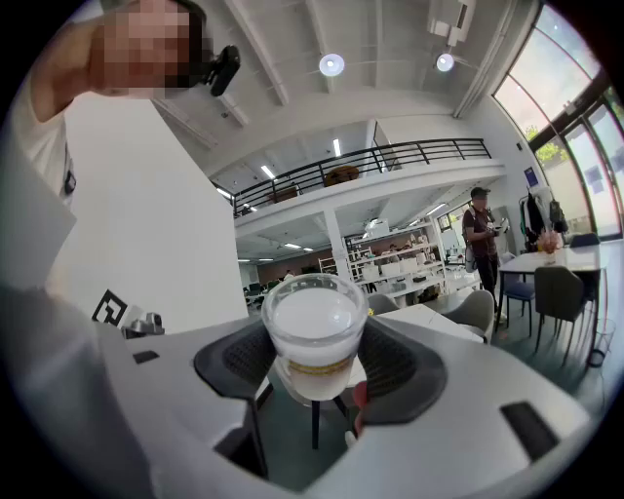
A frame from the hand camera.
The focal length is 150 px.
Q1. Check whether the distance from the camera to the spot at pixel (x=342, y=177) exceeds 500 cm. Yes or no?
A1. No

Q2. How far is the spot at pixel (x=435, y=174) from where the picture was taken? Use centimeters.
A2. It's about 273.3 cm away.

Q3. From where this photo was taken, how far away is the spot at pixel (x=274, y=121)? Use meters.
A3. I'd say 3.375 m.

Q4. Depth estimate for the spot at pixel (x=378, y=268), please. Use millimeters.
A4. The camera is 2998 mm from the spot at pixel (x=378, y=268).

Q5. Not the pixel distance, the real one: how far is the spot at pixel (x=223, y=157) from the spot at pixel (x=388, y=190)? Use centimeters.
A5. Looks like 467.5 cm.

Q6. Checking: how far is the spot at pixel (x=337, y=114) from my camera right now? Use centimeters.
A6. I'd say 329.5 cm.

